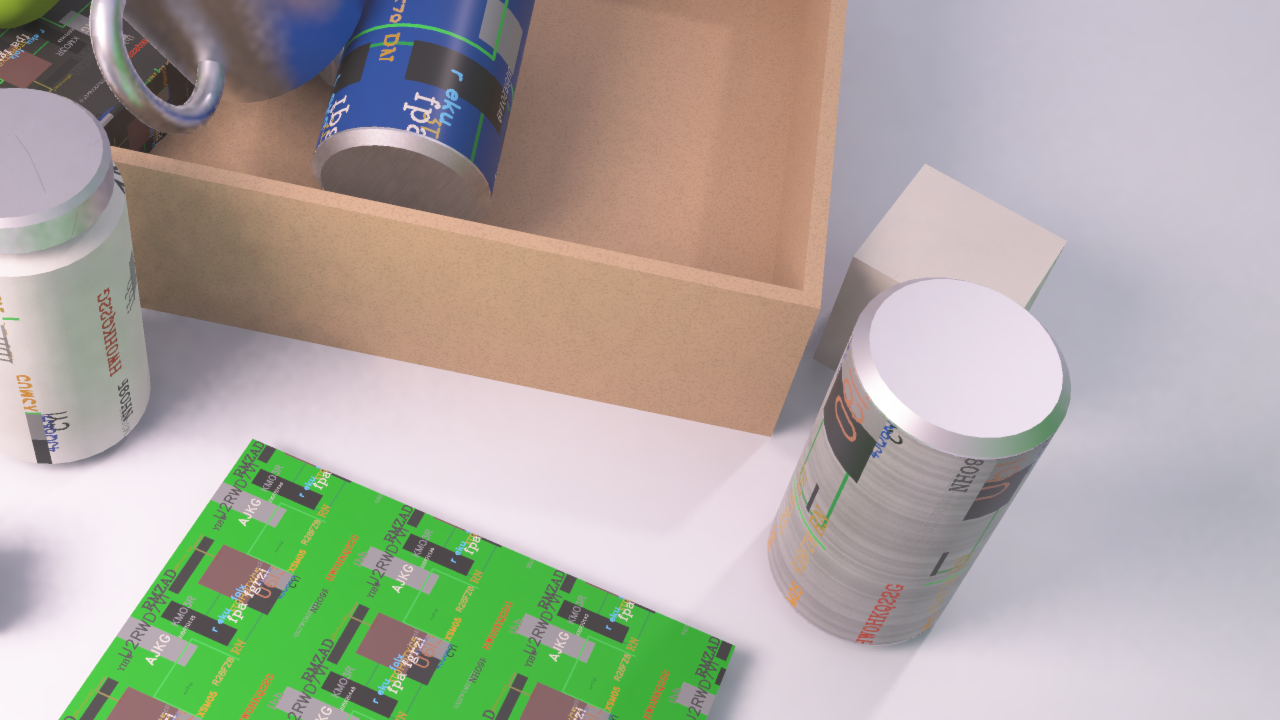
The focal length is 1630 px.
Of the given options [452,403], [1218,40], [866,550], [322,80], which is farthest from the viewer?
[1218,40]

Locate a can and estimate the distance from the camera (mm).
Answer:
(914,457), 463 mm

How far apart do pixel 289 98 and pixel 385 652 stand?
0.25 meters

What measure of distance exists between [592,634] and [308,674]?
9.1 cm

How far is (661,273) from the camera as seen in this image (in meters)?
0.54

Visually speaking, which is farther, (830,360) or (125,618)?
(830,360)

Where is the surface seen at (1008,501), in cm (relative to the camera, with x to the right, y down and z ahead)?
(11.1, 4.3, 49.0)

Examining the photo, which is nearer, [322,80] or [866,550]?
[866,550]

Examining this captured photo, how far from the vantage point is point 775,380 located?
57.1 cm

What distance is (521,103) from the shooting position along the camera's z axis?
67.8 centimetres

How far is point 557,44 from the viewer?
2.308 feet

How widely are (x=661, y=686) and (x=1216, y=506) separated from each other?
0.766 ft

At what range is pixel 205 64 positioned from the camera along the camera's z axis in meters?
0.57

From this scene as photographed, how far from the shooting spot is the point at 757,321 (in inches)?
21.58

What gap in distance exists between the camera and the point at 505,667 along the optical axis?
515 mm

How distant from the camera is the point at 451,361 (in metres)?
0.59

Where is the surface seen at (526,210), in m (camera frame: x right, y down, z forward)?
(-0.045, -0.059, 0.642)

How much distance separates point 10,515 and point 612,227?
9.74 inches
